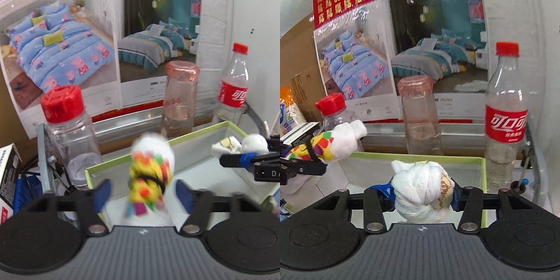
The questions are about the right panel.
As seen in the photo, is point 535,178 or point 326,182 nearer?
point 535,178

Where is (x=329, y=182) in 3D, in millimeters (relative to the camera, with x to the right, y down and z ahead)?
(-172, 79, 261)

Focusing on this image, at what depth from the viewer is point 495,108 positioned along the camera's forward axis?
175mm

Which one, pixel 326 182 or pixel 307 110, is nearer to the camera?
pixel 326 182

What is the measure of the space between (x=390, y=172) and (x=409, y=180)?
0.16 metres

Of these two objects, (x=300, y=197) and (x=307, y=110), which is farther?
(x=307, y=110)

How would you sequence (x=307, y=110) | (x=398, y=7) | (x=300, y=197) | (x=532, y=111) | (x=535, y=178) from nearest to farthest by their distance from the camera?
(x=535, y=178)
(x=300, y=197)
(x=398, y=7)
(x=532, y=111)
(x=307, y=110)

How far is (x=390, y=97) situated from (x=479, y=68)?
0.20 meters

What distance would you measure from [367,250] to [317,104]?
282 mm

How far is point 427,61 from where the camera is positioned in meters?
0.28

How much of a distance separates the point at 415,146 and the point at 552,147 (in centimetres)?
25.0

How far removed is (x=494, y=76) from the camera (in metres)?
0.17

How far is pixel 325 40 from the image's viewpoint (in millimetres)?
284

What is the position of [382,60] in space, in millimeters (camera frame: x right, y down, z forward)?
(-79, -163, 296)

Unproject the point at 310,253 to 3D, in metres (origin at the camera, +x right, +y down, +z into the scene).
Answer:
(-0.037, 0.037, 0.033)

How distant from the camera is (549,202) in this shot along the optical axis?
197mm

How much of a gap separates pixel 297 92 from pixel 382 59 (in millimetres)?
357

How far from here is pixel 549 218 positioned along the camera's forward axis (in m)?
0.05

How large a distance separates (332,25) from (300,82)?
23.1 centimetres

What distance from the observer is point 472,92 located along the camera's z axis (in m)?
0.30

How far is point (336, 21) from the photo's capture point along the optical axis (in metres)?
0.26

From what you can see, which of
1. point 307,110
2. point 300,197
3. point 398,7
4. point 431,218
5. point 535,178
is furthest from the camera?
point 307,110

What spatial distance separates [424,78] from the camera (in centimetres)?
20.2
